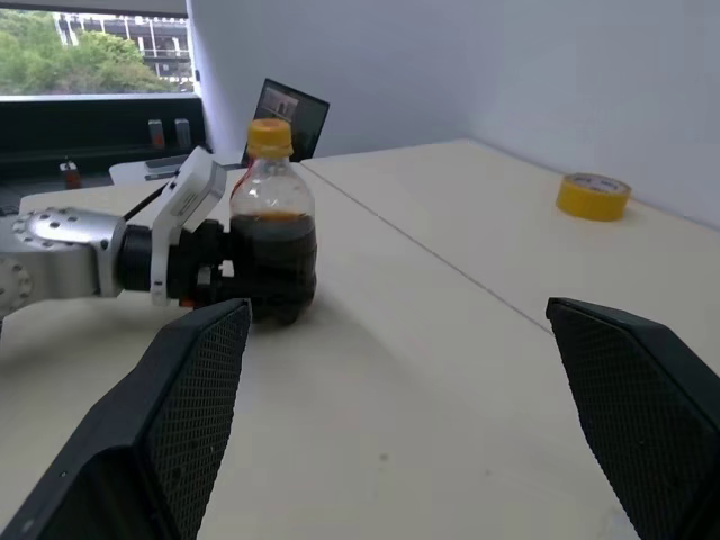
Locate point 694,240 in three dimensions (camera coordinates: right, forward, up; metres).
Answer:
(0.409, 0.528, 0.032)

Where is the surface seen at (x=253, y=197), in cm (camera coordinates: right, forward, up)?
(-7.2, 31.2, 4.9)

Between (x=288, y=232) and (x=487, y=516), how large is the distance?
0.709 ft

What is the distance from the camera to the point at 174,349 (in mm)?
72

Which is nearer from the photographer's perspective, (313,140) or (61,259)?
(61,259)

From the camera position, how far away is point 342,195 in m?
0.588

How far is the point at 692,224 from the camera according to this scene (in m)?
0.566

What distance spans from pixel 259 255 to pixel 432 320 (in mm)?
153

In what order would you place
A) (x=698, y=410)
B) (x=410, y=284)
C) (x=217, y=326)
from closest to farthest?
(x=698, y=410) < (x=217, y=326) < (x=410, y=284)

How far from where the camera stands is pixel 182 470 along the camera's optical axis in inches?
2.58

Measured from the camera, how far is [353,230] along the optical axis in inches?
19.91

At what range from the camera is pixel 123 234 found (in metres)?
0.305

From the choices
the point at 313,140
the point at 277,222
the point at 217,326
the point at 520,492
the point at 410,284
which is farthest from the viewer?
the point at 313,140

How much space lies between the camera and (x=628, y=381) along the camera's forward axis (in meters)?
0.074

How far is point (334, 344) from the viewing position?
338 mm

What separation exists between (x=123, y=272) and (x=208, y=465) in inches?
10.45

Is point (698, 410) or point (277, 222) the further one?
point (277, 222)

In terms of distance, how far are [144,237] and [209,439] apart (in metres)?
0.264

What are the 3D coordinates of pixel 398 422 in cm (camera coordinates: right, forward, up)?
(2.8, 28.1, -9.9)

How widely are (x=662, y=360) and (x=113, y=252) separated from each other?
30.9 centimetres

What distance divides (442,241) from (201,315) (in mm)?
427

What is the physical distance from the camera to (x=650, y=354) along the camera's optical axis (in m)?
0.070

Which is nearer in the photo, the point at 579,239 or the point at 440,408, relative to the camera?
the point at 440,408
